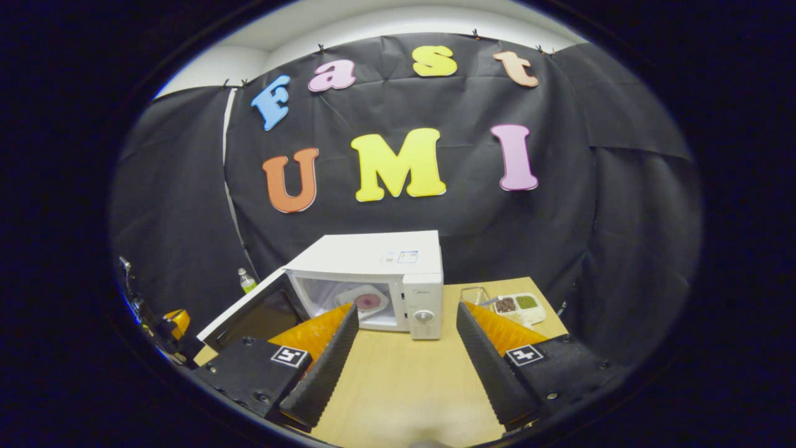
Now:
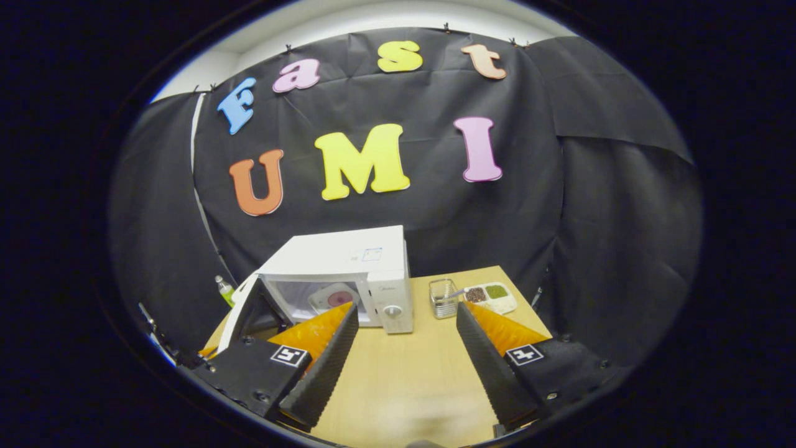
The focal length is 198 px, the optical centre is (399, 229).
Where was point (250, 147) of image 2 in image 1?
[285, 144]
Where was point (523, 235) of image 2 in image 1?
[555, 247]
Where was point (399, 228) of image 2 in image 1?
[435, 233]
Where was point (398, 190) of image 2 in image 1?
[434, 195]
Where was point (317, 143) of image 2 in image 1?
[353, 144]
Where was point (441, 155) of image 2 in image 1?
[478, 162]
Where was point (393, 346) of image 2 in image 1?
[417, 352]
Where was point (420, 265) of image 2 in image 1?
[453, 272]
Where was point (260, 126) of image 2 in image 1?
[295, 123]
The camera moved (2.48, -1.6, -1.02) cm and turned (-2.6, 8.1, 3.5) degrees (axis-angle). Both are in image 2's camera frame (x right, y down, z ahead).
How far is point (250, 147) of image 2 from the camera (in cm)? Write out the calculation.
In image 1: (285, 144)
Lens distortion: too large to triangulate
Estimated depth ≈ 57.0 cm
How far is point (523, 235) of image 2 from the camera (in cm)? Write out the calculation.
In image 1: (555, 247)
Lens distortion: too large to triangulate
Estimated depth ≈ 80.0 cm
